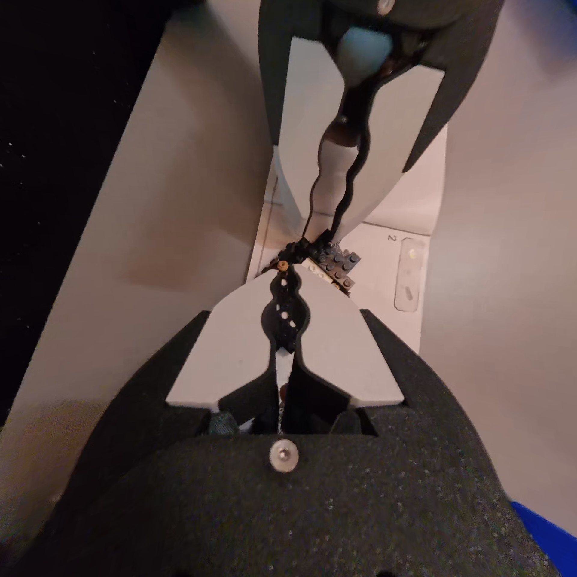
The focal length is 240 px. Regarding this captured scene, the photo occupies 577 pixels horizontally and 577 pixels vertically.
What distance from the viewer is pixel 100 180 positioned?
0.184 metres

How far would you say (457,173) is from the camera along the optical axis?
0.194 meters

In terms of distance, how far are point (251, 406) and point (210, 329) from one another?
31mm

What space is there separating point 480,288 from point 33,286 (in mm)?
320

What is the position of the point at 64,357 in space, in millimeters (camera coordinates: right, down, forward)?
(-149, 46, 161)

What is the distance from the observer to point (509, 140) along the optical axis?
0.200 m

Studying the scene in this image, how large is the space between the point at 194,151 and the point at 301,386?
7.69 inches

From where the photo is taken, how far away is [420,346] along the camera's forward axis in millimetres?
171

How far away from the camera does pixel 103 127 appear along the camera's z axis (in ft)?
0.613

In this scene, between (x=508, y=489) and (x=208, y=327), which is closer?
(x=208, y=327)

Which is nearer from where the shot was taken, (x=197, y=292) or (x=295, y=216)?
(x=295, y=216)

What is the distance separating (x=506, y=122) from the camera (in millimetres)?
203

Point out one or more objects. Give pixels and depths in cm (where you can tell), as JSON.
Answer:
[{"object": "gold stud", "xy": [282, 265]}, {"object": "black bricks", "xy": [340, 262], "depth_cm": 17.0}, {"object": "holed black plate", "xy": [285, 315], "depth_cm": 16.4}]

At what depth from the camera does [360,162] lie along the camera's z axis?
0.131 m

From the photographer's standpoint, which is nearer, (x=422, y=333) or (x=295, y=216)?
(x=295, y=216)

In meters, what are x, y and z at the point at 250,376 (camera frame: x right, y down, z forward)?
(-0.011, 0.025, 0.070)

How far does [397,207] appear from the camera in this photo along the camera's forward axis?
0.609ft

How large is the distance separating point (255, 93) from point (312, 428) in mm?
258
